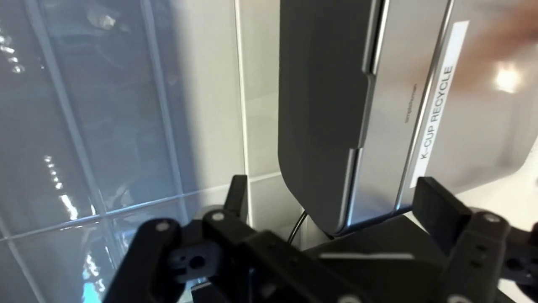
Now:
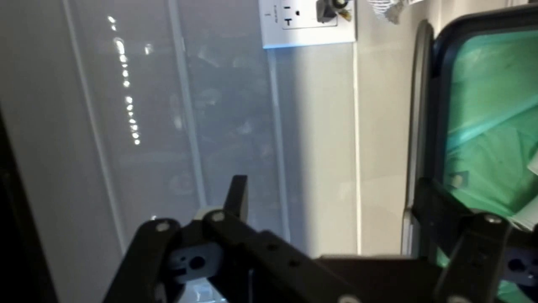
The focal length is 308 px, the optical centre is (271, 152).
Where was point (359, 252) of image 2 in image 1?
[246, 159]
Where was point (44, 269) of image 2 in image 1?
out of view
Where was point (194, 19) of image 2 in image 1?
out of view
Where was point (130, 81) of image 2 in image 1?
out of view
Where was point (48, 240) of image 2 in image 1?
out of view
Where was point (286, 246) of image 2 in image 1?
on the gripper
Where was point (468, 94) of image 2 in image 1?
out of view
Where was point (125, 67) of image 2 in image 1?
out of view
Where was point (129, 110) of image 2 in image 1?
out of view
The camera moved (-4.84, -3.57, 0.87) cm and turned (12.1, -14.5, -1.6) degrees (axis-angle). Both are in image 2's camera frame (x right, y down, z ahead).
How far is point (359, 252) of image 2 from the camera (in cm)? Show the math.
In image 1: (246, 159)
Lens distortion: small
With the camera's turn undone = (246, 159) rotated by (-12.1, 14.5, 1.6) degrees = (324, 227)
Shift in x = 324 − 359 = -35 px
Pixels from centre = 324 − 271 = 53 px
Depth = (focal length × move right − pixels from centre × move ahead) ÷ shift = (308 × (-4.84) − 53 × 0.87) ÷ (-35) = (-1490.72 − 46.11) ÷ (-35) = -1536.83 ÷ (-35) = 43.9 cm
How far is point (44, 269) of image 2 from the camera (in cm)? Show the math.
In image 1: out of view, so can't triangulate
Estimated depth ≈ 37.0 cm
